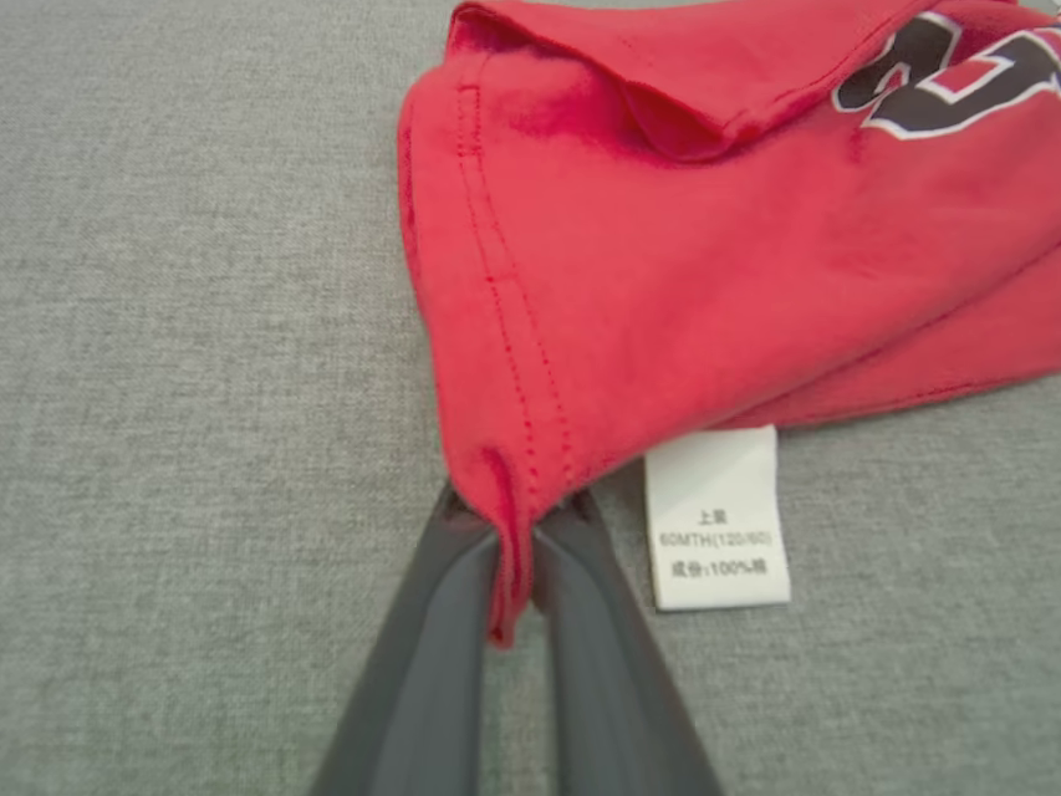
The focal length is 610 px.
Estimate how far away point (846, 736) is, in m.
0.098
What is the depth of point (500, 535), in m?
0.084
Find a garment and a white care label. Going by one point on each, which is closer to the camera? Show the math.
Garment: at (694, 243), depth ~ 13.8 cm
White care label: at (715, 518), depth ~ 11.1 cm
Compare the depths: 11.1 < 13.8
Closer: white care label
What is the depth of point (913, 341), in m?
0.136
